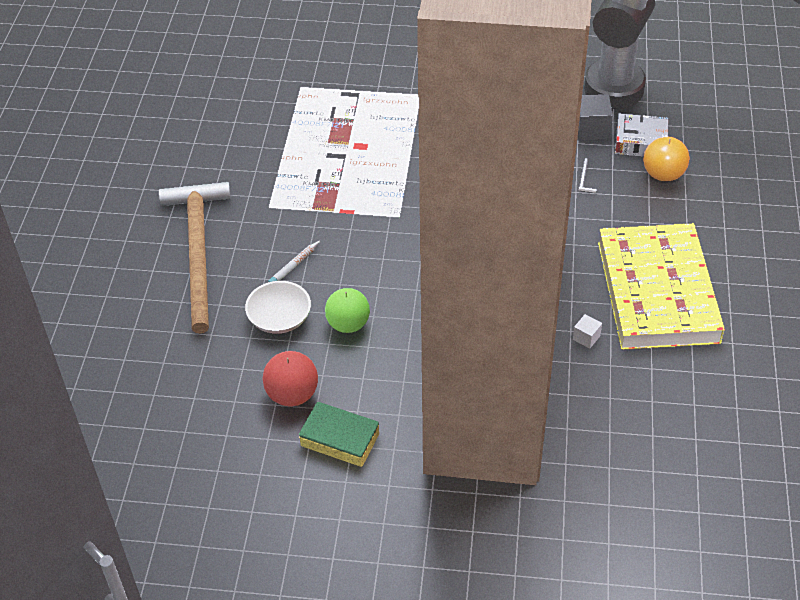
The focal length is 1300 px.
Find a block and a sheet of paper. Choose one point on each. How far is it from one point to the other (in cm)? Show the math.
Block: at (595, 118), depth ≈ 211.7 cm
Sheet of paper: at (347, 152), depth ≈ 214.5 cm
Gap across the image ≈ 41.0 cm
Depth gap = 214.5 - 211.7 = 2.8 cm
Distance = sqrt(gap across the image^2 + depth gap^2) = sqrt(41.0^2 + 2.8^2) = 41.1 cm
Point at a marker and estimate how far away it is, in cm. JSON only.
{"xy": [294, 263], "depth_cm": 197.0}
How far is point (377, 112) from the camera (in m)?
2.209
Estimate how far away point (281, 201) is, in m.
2.073
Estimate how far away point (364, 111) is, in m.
2.211
